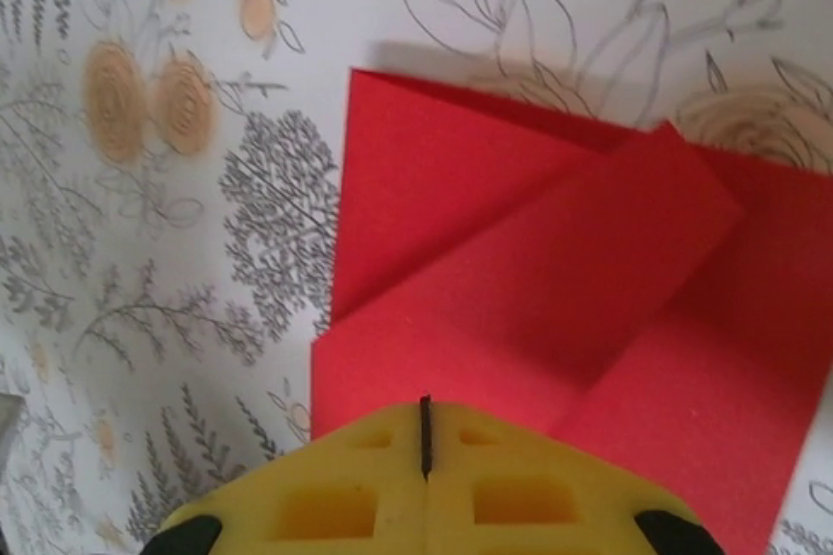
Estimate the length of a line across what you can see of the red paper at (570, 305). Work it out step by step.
Real size ~ 9.0 cm
Opposite edges: (338, 234), (821, 383)
Size in pixels = sqrt((821 - 338)**2 + (383 - 234)**2) = 505 px
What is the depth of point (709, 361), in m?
0.101
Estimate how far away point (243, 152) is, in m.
0.172
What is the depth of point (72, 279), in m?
0.252
